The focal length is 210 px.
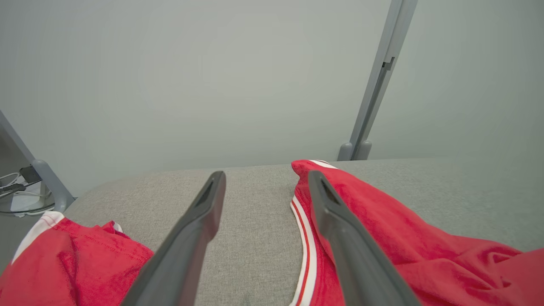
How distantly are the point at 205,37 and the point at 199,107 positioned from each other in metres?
0.166

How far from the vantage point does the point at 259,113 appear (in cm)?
57.5

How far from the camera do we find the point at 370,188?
24.7cm

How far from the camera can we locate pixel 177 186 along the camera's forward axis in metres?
0.342

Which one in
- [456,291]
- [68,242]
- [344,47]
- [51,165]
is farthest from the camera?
[51,165]

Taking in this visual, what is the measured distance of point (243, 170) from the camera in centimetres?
38.4

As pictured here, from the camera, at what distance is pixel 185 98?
523 millimetres

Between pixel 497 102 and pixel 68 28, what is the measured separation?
1.183m

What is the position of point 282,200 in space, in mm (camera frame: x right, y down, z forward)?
(17, 57, 309)

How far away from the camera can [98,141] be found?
55.7cm

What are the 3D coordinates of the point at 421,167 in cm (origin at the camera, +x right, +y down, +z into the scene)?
(28.8, 1.0, 39.3)

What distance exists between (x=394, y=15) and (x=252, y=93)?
0.383m

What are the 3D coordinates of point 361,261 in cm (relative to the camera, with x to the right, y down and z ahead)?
(2.7, 2.9, 6.1)

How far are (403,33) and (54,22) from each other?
2.530 ft

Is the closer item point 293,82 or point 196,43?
point 196,43

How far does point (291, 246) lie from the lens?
0.246 m

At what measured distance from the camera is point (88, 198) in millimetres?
336

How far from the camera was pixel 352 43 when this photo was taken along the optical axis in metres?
0.498

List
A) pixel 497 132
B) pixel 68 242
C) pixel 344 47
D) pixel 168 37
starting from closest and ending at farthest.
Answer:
pixel 68 242 → pixel 168 37 → pixel 344 47 → pixel 497 132

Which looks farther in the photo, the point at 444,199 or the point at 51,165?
the point at 51,165

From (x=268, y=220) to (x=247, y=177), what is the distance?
10.6 cm

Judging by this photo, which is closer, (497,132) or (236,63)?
(236,63)

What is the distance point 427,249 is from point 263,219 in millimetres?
186
